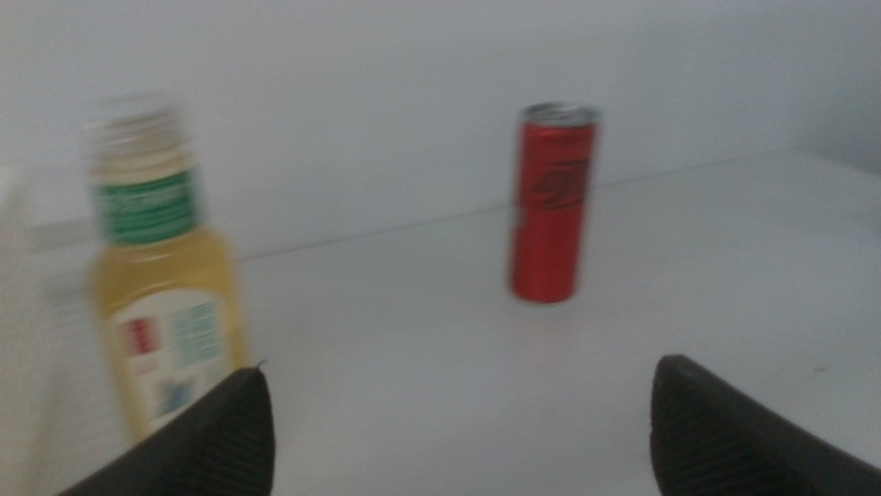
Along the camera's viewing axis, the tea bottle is 0.27m out.
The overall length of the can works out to 0.15m.
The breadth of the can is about 0.05m.
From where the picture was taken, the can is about 0.44m away.
